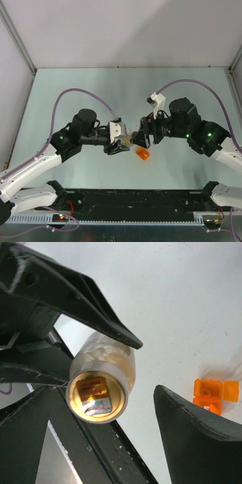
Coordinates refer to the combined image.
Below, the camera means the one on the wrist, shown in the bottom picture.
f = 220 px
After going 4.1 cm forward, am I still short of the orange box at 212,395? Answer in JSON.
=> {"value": true}
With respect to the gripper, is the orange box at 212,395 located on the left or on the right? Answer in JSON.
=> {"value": "right"}
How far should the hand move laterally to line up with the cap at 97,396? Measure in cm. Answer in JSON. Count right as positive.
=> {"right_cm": -0.3}
